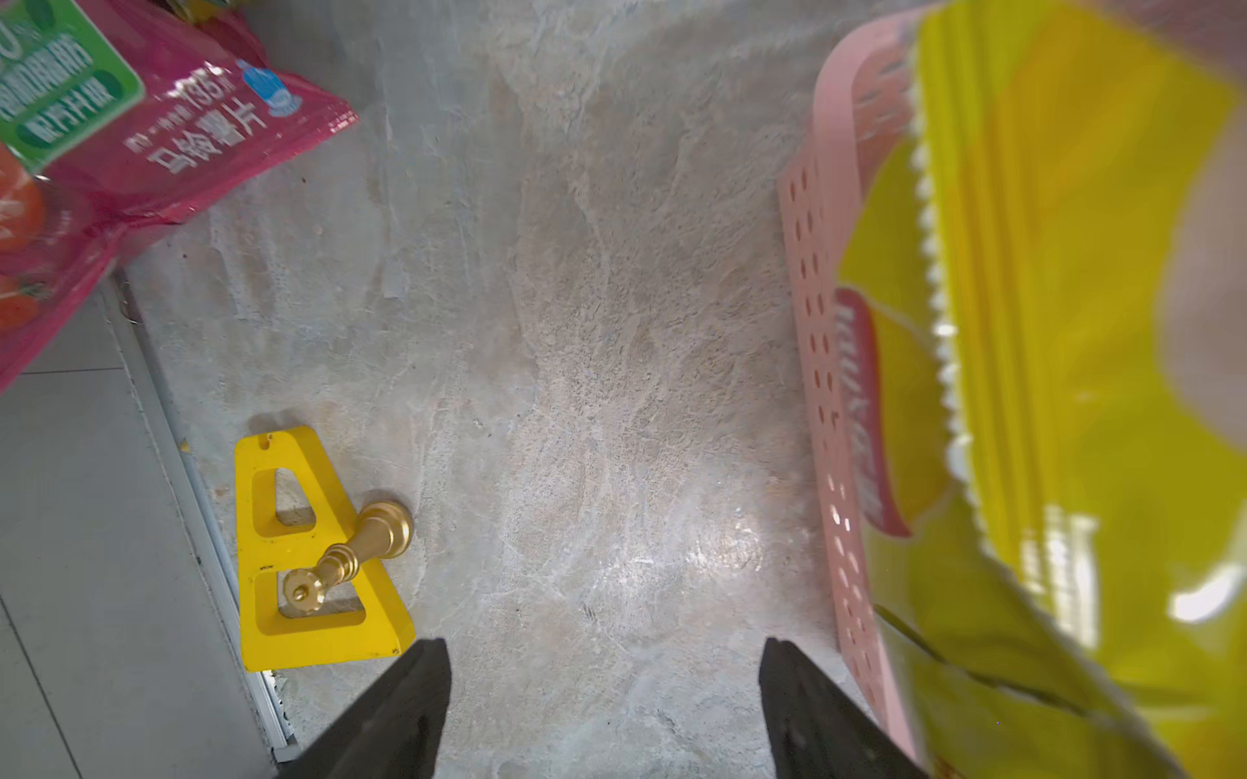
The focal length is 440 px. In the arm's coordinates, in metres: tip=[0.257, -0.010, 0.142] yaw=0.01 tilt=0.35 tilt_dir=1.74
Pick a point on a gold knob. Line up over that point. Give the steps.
Gold knob: at (383, 537)
Where the gripper would land: (621, 476)
Error right in the picture ~ -0.122 m
Error up in the picture ~ -0.027 m
Picture right, in the arm's axes = (cos(yaw), sin(yaw)) = (cos(0.01), sin(0.01)) = (1.000, 0.010)
Picture up, in the arm's axes = (-sin(yaw), cos(yaw)) = (-0.010, 1.000)
Move = error right * picture right + error up * picture up = -0.122 * (1.000, 0.010) + (-0.027) * (-0.010, 1.000) = (-0.122, -0.028) m
Target = tip + move = (0.257, -0.010) + (-0.122, -0.028) = (0.135, -0.038) m
Length of the move = sqrt((-0.122)**2 + (-0.028)**2) = 0.125 m
Lined up to begin with (within 0.02 m)? 0.125 >= 0.02, so no
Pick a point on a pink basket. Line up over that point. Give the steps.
Pink basket: at (842, 169)
Where the gripper would land: (621, 476)
Error right in the picture ~ 0.068 m
Error up in the picture ~ 0.111 m
Picture right, in the arm's axes = (cos(yaw), sin(yaw)) = (cos(0.01), sin(0.01)) = (1.000, 0.010)
Picture up, in the arm's axes = (-sin(yaw), cos(yaw)) = (-0.010, 1.000)
Move = error right * picture right + error up * picture up = 0.068 * (1.000, 0.010) + 0.111 * (-0.010, 1.000) = (0.067, 0.112) m
Target = tip + move = (0.257, -0.010) + (0.067, 0.112) = (0.324, 0.102) m
Length of the move = sqrt(0.067**2 + 0.112**2) = 0.131 m
Lined up to begin with (within 0.02 m)? 0.131 >= 0.02, so no
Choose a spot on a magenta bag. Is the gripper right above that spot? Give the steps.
Magenta bag: at (149, 111)
Where the gripper would land: (621, 476)
Error right in the picture ~ -0.169 m
Error up in the picture ~ 0.145 m
Picture right, in the arm's axes = (cos(yaw), sin(yaw)) = (cos(0.01), sin(0.01)) = (1.000, 0.010)
Picture up, in the arm's axes = (-sin(yaw), cos(yaw)) = (-0.010, 1.000)
Move = error right * picture right + error up * picture up = -0.169 * (1.000, 0.010) + 0.145 * (-0.010, 1.000) = (-0.170, 0.143) m
Target = tip + move = (0.257, -0.010) + (-0.170, 0.143) = (0.087, 0.133) m
Length of the move = sqrt((-0.170)**2 + 0.143**2) = 0.222 m
Lined up (within 0.02 m)? 0.222 >= 0.02, so no
